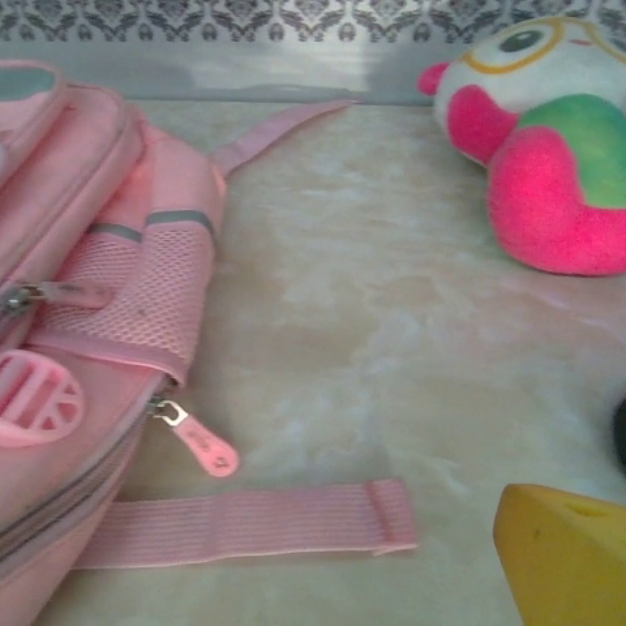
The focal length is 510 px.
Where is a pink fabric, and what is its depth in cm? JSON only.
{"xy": [333, 518], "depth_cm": 18.1}
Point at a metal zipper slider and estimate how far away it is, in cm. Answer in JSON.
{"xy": [213, 453], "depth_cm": 20.0}
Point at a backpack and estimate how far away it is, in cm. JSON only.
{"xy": [22, 231], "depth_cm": 21.8}
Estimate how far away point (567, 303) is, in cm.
24.2
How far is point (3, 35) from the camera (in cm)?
49.3
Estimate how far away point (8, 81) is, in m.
0.292
